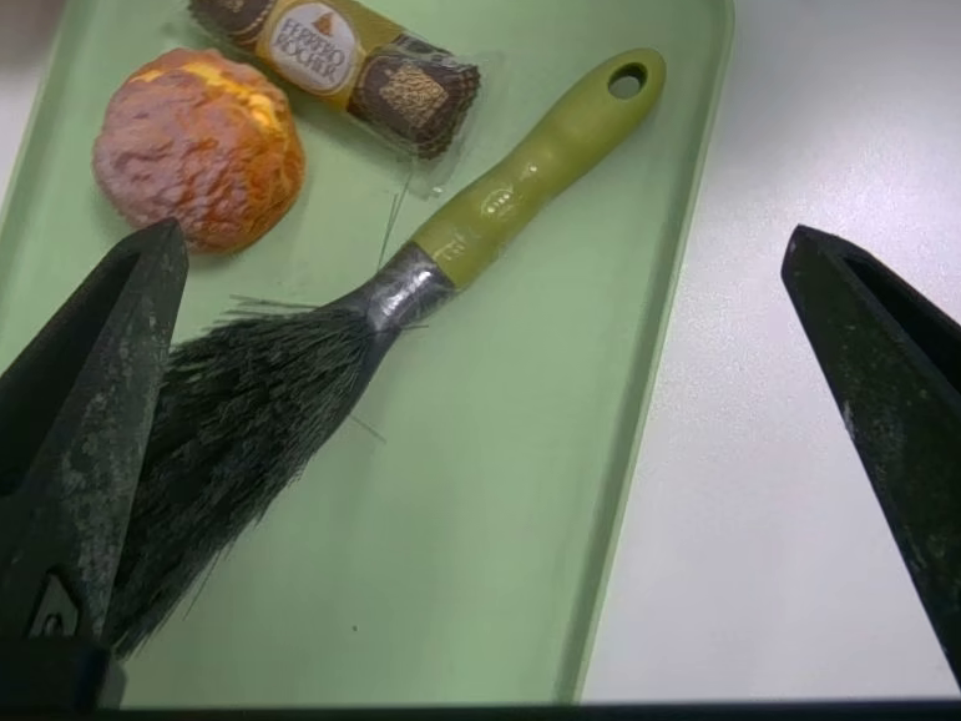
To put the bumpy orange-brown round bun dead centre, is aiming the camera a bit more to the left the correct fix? yes
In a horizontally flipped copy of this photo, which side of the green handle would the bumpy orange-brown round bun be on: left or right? right
